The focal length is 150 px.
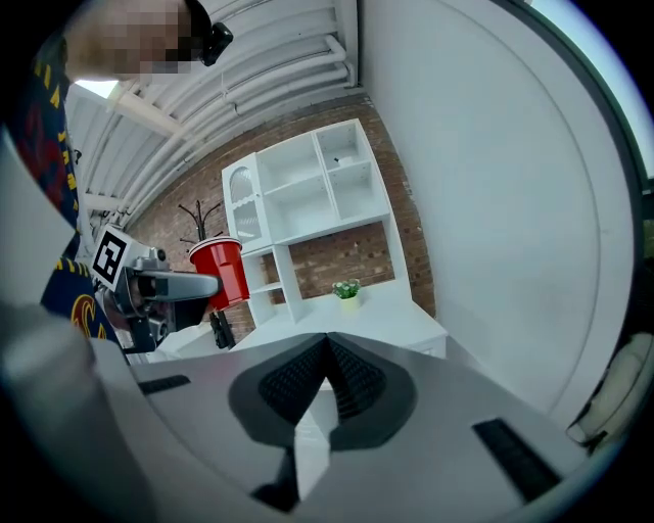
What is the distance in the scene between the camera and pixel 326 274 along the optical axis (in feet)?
3.918

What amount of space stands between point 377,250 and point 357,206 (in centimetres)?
36.0

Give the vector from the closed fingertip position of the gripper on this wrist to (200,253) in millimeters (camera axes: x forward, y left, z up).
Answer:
(52, 148, 58)

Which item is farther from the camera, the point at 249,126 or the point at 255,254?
the point at 249,126

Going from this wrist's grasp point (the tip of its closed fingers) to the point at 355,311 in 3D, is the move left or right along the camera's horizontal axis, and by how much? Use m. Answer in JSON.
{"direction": "right", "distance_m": 0.174}

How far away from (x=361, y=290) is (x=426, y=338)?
0.620 meters

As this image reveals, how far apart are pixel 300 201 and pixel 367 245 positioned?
59.6cm

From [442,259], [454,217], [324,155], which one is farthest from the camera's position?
[324,155]

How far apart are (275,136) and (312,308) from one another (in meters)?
1.569

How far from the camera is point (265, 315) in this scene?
3.478ft

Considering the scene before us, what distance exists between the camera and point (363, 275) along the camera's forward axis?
3.795ft

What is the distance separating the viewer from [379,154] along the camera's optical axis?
3.542 feet

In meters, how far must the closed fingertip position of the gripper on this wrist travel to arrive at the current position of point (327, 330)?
0.724

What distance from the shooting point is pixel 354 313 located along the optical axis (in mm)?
869

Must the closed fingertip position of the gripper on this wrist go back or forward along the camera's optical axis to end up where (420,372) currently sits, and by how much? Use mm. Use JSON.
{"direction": "back", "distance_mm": 54}

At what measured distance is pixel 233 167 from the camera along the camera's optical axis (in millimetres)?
907

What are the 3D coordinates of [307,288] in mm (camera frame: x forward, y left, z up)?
(1222, 164, -245)

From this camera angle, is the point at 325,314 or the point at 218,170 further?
the point at 218,170

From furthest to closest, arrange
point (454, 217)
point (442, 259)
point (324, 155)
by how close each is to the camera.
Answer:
point (324, 155) → point (442, 259) → point (454, 217)

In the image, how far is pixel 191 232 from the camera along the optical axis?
137.8 centimetres

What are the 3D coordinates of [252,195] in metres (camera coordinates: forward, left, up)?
(0.888, 0.474, 0.399)

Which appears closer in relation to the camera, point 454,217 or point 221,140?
point 454,217

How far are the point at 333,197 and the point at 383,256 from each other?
23.24 inches

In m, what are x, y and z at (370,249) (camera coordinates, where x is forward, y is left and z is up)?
(1.138, -0.324, 0.064)

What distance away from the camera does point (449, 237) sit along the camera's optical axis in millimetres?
771

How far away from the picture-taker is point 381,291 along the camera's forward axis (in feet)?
3.358

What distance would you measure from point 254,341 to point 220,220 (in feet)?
3.906
